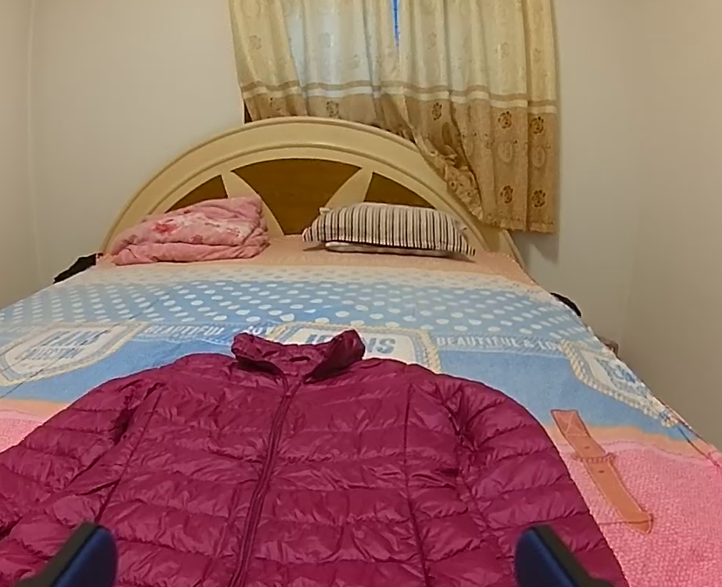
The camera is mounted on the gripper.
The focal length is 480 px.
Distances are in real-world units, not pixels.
- Straight-line distance, the point at (295, 481) to the point at (659, 230)?
- 205.2 cm
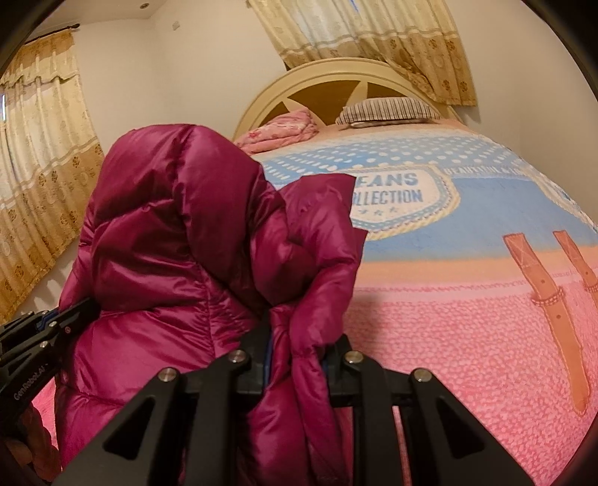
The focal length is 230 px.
- Straight-line distance, the point at (152, 289) to the point at (432, 272)?
- 27.4 cm
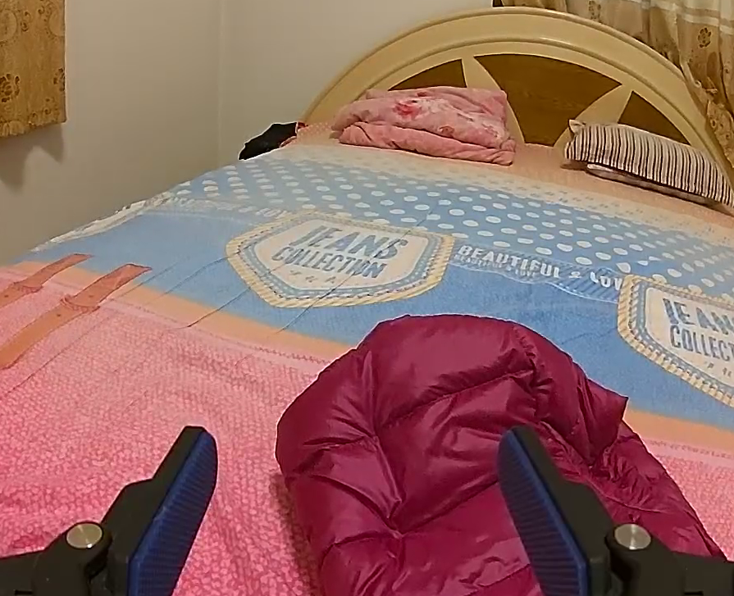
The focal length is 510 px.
- Straight-line distance, the point at (225, 281) to the point at (239, 137)?
- 185.6 cm
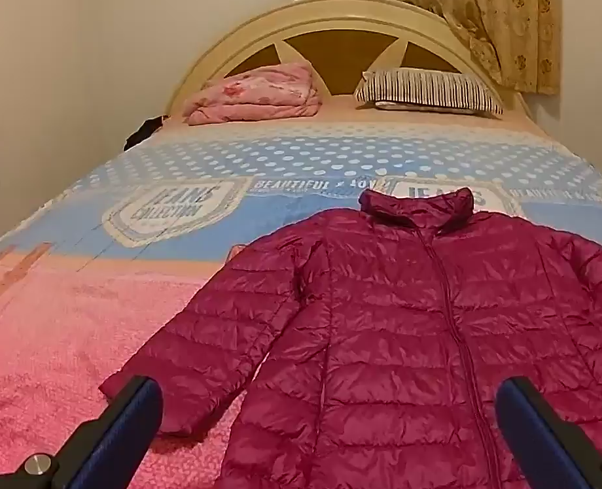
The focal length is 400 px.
- Straight-line distance, the point at (114, 91) to the point at (305, 33)?
- 123.8 cm
